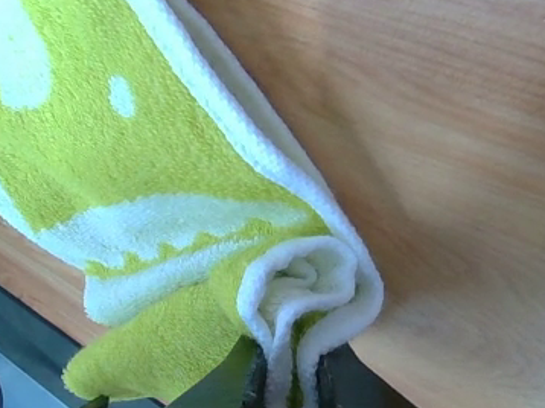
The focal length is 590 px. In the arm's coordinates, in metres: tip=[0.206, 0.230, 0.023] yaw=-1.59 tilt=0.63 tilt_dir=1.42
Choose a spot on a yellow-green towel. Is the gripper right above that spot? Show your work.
Yellow-green towel: at (47, 84)
Going straight down, the gripper lands at: (319, 301)
Error right in the image ~ -0.069 m
Error up in the image ~ 0.048 m
Image right, in the arm's axes = (cos(yaw), sin(yaw)) = (cos(-1.59), sin(-1.59)) = (-0.019, -1.000)
Image up, in the arm's axes = (-sin(yaw), cos(yaw)) = (1.000, -0.019)
Move = error right * image right + error up * image up = -0.069 * (-0.019, -1.000) + 0.048 * (1.000, -0.019) = (0.049, 0.068) m
Target = tip + move = (0.206, 0.230) + (0.049, 0.068) = (0.255, 0.298) m
Length of the move = sqrt(0.049**2 + 0.068**2) = 0.084 m
Lined up (within 0.02 m)? 0.084 >= 0.02, so no
